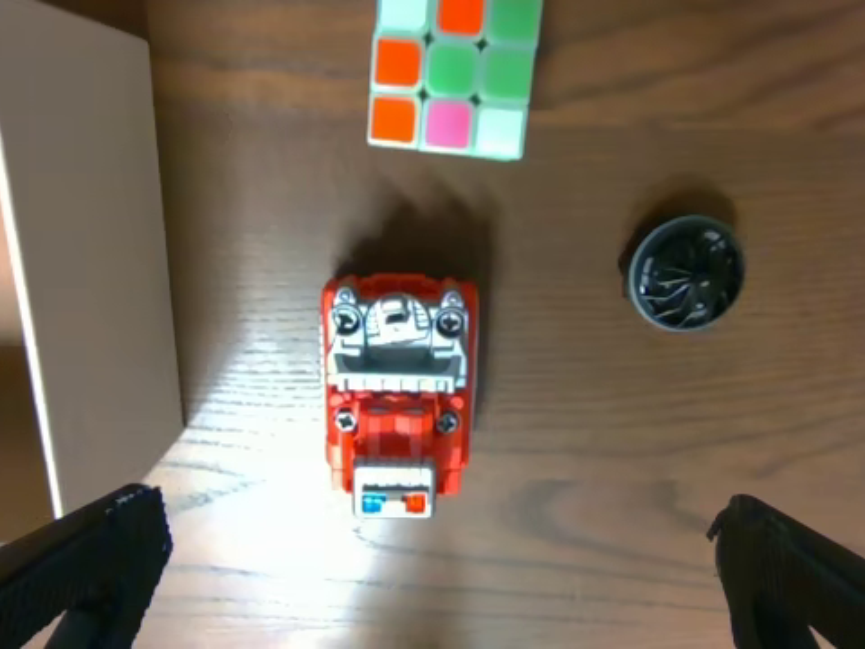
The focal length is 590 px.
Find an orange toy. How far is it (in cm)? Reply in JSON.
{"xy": [400, 318], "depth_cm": 22.4}
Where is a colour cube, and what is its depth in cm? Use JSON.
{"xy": [453, 45], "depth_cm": 19.8}
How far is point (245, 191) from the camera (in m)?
0.265
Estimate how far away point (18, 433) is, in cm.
29.4
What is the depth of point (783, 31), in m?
0.251
